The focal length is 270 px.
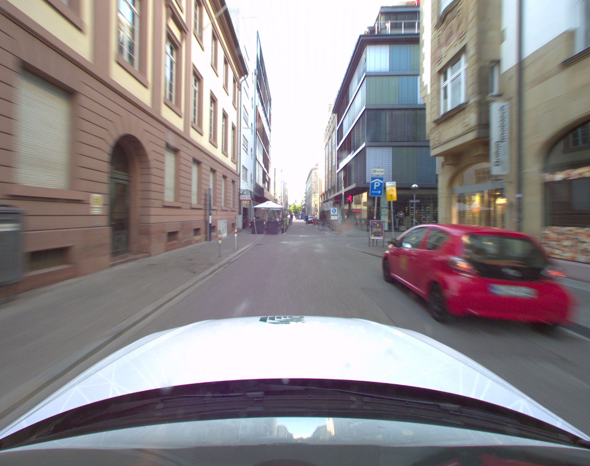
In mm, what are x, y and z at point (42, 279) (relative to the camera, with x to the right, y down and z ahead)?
(-4789, 871, 4961)

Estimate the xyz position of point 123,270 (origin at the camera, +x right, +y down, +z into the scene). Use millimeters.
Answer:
(-4332, 920, 6680)

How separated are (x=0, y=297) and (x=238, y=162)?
65.2ft

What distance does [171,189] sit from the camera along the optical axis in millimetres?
10704

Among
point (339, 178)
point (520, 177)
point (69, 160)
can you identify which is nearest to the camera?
point (69, 160)

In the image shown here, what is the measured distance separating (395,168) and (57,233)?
23.8 meters

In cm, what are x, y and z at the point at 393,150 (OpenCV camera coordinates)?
(848, -714, 2393)

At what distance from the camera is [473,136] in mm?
9031

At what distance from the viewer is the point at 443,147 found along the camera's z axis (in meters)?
10.9

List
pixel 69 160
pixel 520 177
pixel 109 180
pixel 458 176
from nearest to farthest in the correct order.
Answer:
1. pixel 69 160
2. pixel 109 180
3. pixel 520 177
4. pixel 458 176

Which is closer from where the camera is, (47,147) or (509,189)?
(47,147)

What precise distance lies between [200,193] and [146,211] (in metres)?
5.34

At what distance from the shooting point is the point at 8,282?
382 centimetres

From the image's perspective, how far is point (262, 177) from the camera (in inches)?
1489

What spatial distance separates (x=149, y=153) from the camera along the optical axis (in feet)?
27.9

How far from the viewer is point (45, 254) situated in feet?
16.9

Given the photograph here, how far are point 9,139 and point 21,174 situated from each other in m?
0.63

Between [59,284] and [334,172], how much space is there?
4314 cm

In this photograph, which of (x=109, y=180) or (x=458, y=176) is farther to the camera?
(x=458, y=176)

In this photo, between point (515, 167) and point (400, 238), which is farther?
point (515, 167)

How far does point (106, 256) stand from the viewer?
6675 millimetres

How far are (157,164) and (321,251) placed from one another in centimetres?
715

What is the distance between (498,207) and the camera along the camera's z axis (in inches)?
400
